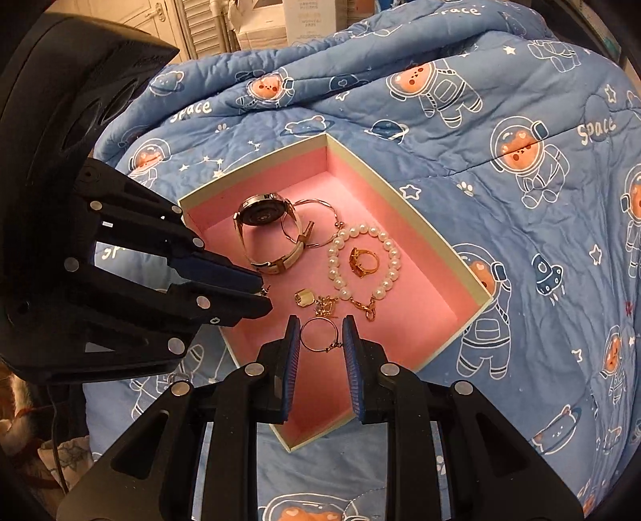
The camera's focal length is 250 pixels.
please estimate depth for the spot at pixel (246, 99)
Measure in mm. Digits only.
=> 278
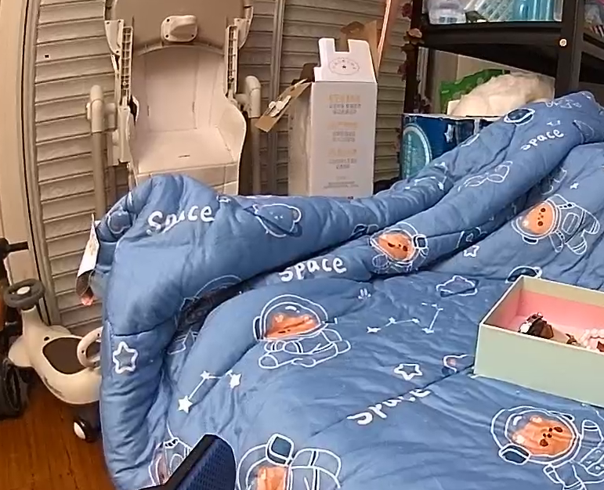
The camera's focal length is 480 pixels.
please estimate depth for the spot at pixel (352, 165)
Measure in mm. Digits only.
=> 830
